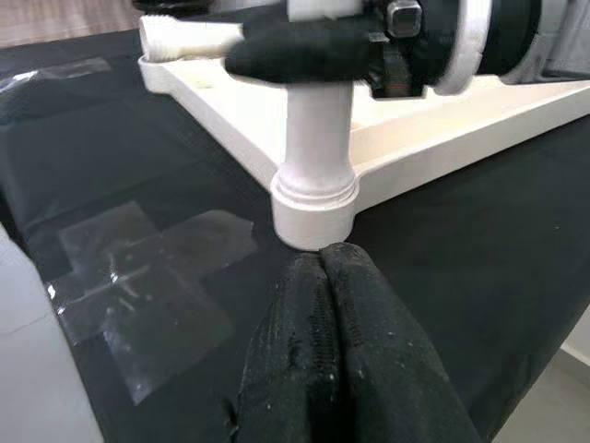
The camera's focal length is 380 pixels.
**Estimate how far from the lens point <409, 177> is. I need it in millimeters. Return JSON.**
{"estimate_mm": 244}

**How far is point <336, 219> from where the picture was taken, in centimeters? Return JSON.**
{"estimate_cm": 20.2}

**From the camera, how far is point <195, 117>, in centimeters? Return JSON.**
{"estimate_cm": 34.4}

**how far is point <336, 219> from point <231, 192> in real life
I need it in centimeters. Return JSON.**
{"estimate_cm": 8.9}

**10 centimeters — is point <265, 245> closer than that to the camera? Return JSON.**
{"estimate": false}

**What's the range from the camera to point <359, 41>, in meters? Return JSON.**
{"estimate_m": 0.133}

